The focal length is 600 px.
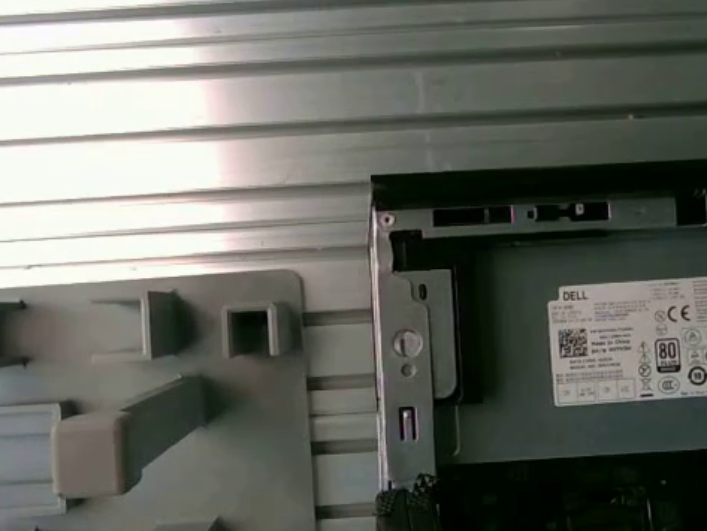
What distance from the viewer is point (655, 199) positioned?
0.656 ft

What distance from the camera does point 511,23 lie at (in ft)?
1.231

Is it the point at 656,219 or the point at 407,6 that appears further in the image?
the point at 407,6

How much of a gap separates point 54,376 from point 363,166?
0.228m

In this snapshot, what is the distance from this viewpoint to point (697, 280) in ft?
0.682

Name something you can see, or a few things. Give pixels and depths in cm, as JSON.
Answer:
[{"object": "fixture tray", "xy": [268, 458], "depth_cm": 35.7}]

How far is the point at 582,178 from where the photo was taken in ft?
0.653

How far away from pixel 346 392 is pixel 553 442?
17.5cm

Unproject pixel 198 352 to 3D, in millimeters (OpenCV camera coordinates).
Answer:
(-94, 53, 361)

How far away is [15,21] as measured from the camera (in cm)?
38.3

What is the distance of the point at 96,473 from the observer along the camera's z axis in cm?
22.0

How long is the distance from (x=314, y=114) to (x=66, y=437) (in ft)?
0.773

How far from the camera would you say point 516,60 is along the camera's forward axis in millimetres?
374

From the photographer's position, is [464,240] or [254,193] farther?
[254,193]

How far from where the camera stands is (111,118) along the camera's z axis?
378 mm

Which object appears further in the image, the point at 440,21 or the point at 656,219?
the point at 440,21

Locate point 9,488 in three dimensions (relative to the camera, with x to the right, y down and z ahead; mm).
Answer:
(-204, 132, 349)

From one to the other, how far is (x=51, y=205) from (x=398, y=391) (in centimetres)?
28.3
